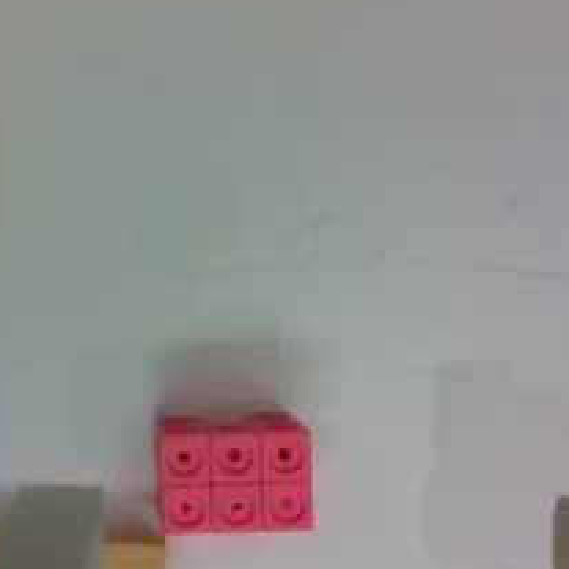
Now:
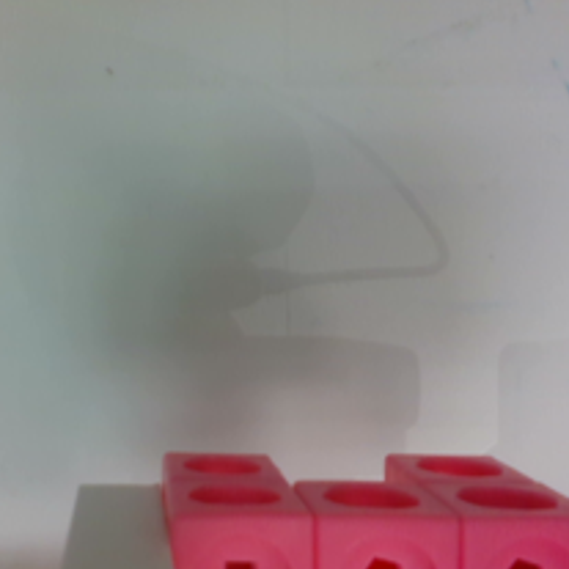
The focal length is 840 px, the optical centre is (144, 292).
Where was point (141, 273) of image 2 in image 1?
[151, 341]
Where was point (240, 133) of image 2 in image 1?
[203, 269]
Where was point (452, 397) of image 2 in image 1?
[313, 407]
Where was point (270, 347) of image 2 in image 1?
[218, 380]
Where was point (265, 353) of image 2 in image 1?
[215, 383]
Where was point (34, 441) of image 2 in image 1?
[94, 427]
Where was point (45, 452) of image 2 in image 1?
[100, 432]
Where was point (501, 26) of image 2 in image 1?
[341, 214]
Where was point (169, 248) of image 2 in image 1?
[165, 328]
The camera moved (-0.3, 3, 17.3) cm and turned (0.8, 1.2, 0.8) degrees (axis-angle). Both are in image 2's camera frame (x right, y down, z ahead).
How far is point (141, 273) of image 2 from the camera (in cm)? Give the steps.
In image 1: (151, 341)
Lens distortion: small
Corrected for the turn = (151, 341) rotated by (-0.8, -1.2, -0.8) degrees = (134, 353)
Shift in y = 353 - 273 = 80 px
Pixels from centre = 353 - 292 = 61 px
Depth = (focal length * move down - pixels from centre * move ahead) / shift = (840 * 3 - 61 * 17.3) / 80 = (2520 - 1055.3) / 80 = 1464.7 / 80 = 18.3 cm
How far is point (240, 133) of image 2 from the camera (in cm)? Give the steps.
In image 1: (203, 269)
Lens distortion: small
Corrected for the turn = (203, 269) rotated by (-0.8, -1.2, -0.8) degrees = (185, 280)
Shift in y = 280 - 133 = 147 px
Pixels from centre = 280 - 292 = -12 px
Depth = (focal length * move down - pixels from centre * move ahead) / shift = (840 * 3 - (-12) * 17.3) / 147 = (2520 - (-207.6)) / 147 = 2727.6 / 147 = 18.6 cm
